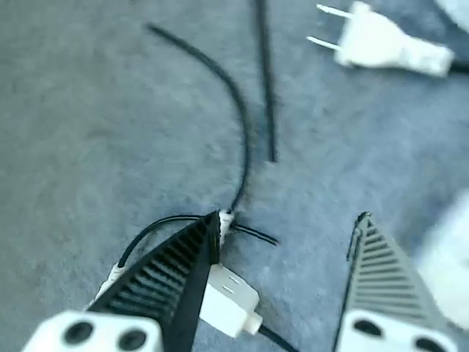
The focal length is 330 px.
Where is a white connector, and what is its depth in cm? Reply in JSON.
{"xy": [230, 301], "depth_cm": 18.2}
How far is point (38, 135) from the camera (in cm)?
24.8
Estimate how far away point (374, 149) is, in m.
0.153
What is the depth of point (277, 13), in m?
0.154
